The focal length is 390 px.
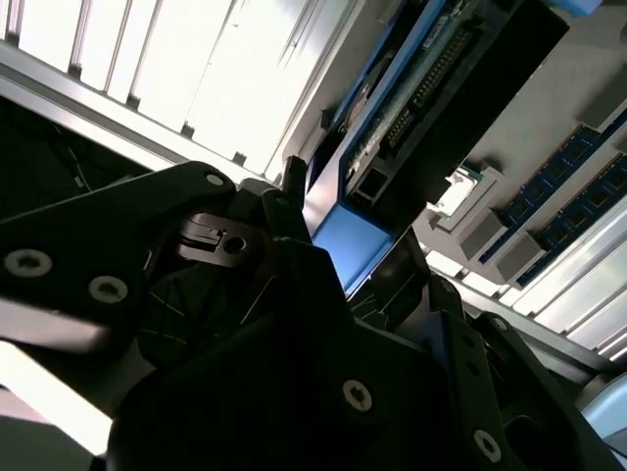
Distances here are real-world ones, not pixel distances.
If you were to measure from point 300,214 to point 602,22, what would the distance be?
22.8 cm

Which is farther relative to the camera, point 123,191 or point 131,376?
point 123,191

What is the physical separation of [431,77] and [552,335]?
0.335 meters

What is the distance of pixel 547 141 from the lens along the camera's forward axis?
0.826 ft

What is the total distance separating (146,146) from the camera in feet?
0.906

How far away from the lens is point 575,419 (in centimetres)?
9.1

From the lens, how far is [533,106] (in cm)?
24.1

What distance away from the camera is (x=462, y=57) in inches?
3.89

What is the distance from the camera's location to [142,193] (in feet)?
0.289

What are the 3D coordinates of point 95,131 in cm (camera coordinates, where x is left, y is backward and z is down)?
(15.2, -26.9, -7.1)

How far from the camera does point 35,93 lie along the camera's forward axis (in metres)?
0.259

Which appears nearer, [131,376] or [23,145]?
[131,376]

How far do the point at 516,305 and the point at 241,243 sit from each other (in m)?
0.304

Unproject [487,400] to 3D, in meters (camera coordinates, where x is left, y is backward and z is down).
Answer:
(-0.036, -0.078, 0.034)

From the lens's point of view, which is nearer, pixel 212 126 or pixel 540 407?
pixel 540 407

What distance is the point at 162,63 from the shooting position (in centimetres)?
24.6

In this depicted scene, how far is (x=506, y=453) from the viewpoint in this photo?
68mm

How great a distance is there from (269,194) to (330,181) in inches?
1.17

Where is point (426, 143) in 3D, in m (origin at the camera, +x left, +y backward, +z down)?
(-0.032, -0.107, -0.025)

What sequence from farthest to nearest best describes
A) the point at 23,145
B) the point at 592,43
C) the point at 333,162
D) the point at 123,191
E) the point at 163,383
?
the point at 23,145 → the point at 592,43 → the point at 333,162 → the point at 123,191 → the point at 163,383

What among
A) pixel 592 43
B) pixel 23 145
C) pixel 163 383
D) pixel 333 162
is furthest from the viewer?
pixel 23 145

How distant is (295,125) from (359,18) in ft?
0.245

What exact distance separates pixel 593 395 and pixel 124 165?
1.222m
